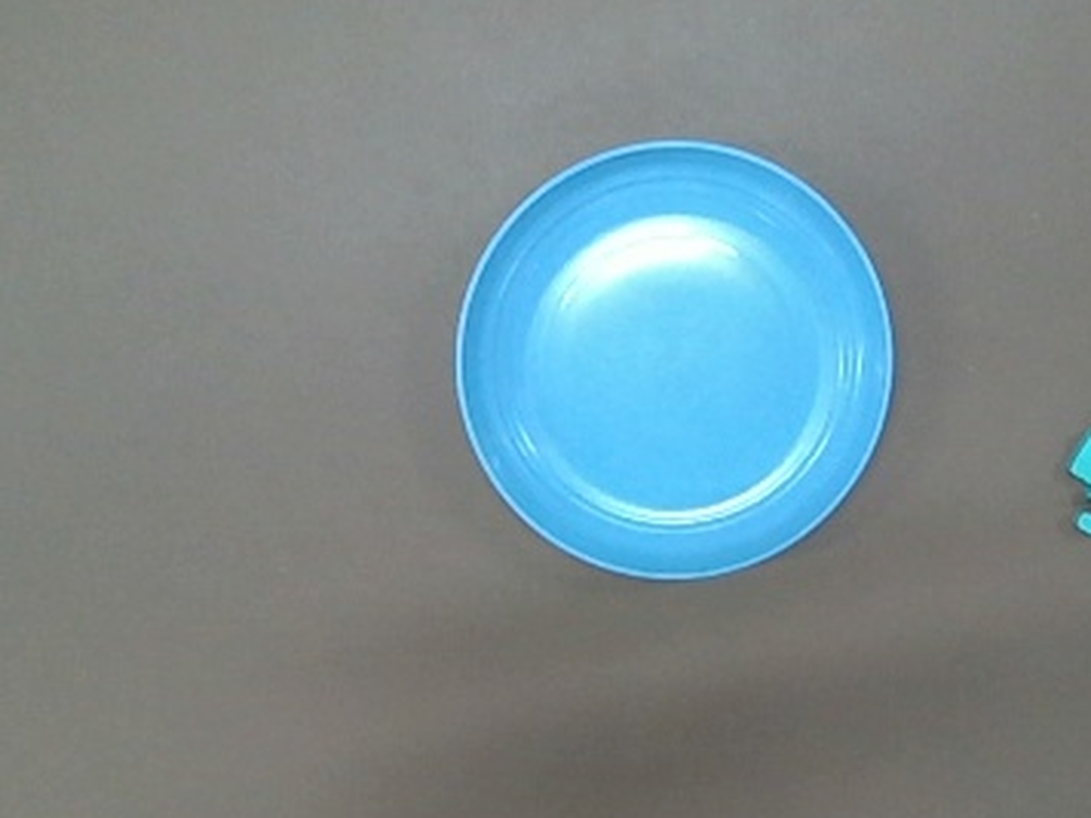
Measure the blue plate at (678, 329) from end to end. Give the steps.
Real size ~ 19.7 cm
Opposite edges: (674, 142), (674, 577)
Size in pixels = 577 - 142 = 435 px
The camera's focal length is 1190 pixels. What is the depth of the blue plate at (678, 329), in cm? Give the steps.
Depth = focal length * real size / size in pixels = 1190 * 19.7 / 435 = 53.9 cm
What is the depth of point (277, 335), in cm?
56.4
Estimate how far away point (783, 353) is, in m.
0.55
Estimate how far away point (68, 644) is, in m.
0.59
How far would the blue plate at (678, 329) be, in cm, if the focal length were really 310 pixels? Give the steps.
Depth = focal length * real size / size in pixels = 310 * 19.7 / 435 = 14.0 cm
